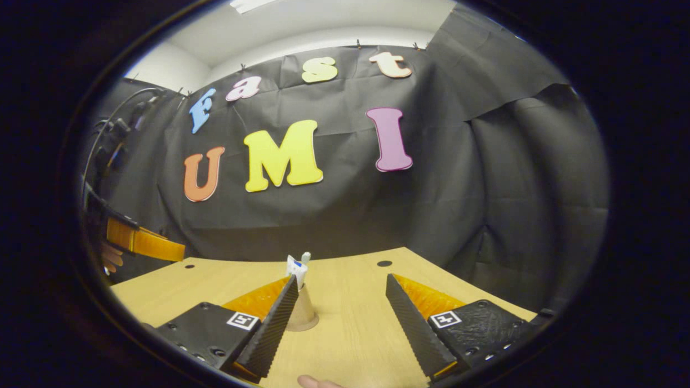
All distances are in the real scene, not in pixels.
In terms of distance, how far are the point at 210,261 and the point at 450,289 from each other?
3.247 ft

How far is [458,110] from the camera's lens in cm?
61.1

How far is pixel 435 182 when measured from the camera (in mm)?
644

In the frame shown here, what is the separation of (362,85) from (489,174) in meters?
0.752

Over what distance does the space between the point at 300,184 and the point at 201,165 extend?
0.625m

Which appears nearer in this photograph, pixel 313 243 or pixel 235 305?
pixel 235 305

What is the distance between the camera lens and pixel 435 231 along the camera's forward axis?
0.647 metres

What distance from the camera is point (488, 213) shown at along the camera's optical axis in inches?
22.48

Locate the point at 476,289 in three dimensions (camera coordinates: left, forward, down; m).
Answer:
(-0.312, 0.271, 0.253)

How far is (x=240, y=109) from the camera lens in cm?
75.7

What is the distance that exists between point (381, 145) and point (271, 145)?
0.482m

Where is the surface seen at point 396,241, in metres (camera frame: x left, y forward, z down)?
(-0.214, 0.686, 0.220)

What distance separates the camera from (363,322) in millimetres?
265

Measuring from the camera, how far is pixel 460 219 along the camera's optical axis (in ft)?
2.043

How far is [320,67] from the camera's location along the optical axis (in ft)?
2.530

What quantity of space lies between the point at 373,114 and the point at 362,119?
5.8 cm

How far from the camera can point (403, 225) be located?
0.677 m

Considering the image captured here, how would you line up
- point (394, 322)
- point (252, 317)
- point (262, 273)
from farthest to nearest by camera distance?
1. point (262, 273)
2. point (394, 322)
3. point (252, 317)

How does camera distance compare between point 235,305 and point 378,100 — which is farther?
point 378,100

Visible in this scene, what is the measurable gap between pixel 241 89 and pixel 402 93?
94.1 centimetres

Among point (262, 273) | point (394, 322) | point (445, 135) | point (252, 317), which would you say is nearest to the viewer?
point (252, 317)

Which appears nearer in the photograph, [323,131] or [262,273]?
[262,273]

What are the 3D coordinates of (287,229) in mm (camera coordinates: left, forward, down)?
(234, 683, 164)
